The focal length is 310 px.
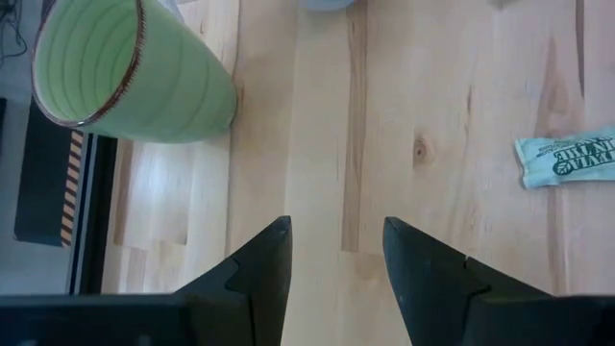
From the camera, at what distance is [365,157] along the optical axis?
20.8 centimetres

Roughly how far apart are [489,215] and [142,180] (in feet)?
0.907

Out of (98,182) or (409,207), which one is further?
(98,182)

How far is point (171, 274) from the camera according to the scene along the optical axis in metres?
0.259

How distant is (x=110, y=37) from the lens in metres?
0.201

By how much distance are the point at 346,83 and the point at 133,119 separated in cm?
13.6

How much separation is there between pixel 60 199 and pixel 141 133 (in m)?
1.888

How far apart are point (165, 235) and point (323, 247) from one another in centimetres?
14.3

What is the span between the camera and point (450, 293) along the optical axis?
6.5cm

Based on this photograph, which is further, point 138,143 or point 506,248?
point 138,143

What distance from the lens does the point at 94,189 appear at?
0.929 feet

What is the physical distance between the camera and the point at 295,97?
0.760 ft

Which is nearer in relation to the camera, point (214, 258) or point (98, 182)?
point (214, 258)

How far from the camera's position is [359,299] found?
20.0cm

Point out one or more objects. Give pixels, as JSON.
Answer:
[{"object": "light green ribbed cup", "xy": [126, 71]}]

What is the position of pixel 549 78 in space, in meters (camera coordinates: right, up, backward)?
(0.134, 0.055, -0.173)

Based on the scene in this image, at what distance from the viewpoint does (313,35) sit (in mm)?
231

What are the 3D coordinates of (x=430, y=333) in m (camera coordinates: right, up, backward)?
(0.029, -0.037, -0.074)
